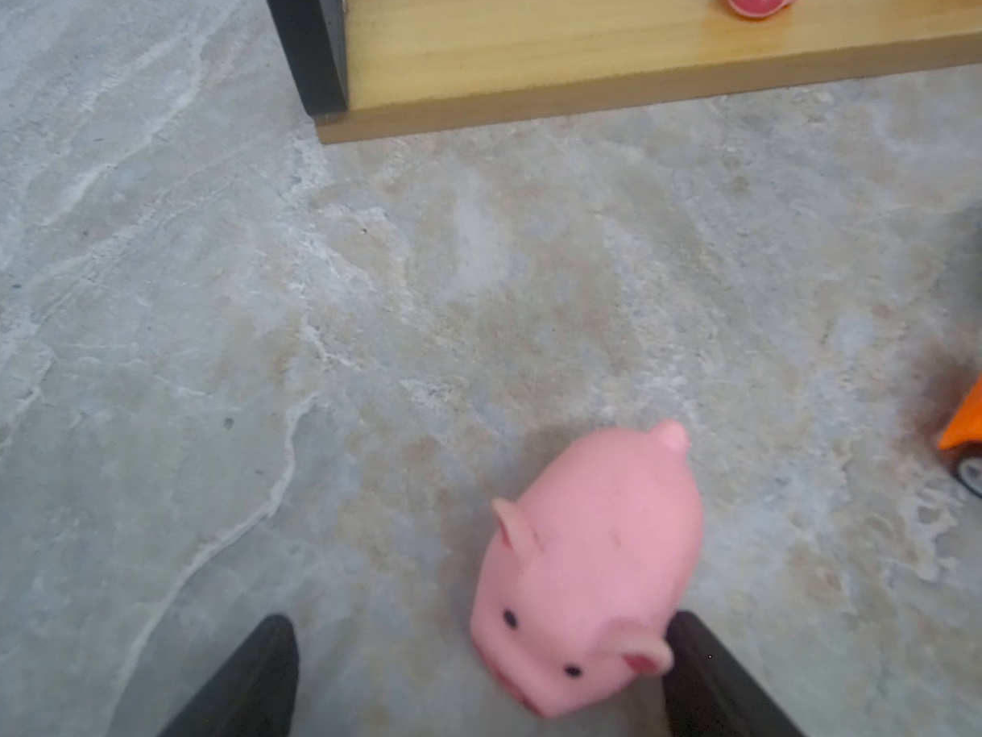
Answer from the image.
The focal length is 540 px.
Question: With respect to the gripper, is the loose pig at [590, 571] located on the left or on the right?
Answer: To center on the loose pig at [590, 571], the arm must translate right.

Question: Based on the wrist camera, what up or down move of the end effector aligns it with the loose pig at [590, 571]?
Answer: Looking through the wrist camera, the vertical separation between the gripper's forward line and the loose pig at [590, 571] is 1.7 cm up.

Question: camera to the loose pig at [590, 571] distance pls
Answer: The z-distance from the camera to the loose pig at [590, 571] is 8.6 cm.

